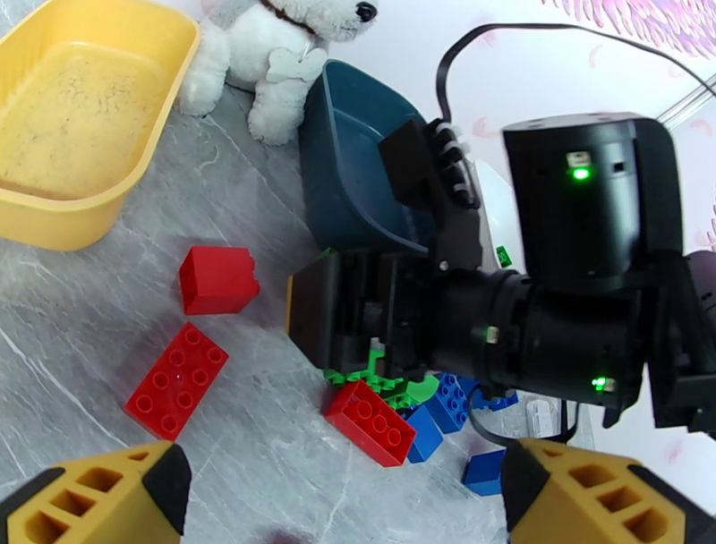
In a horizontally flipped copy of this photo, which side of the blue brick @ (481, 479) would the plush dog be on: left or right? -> right
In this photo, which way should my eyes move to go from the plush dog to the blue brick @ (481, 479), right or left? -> right
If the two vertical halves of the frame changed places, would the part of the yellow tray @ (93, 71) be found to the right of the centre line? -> yes
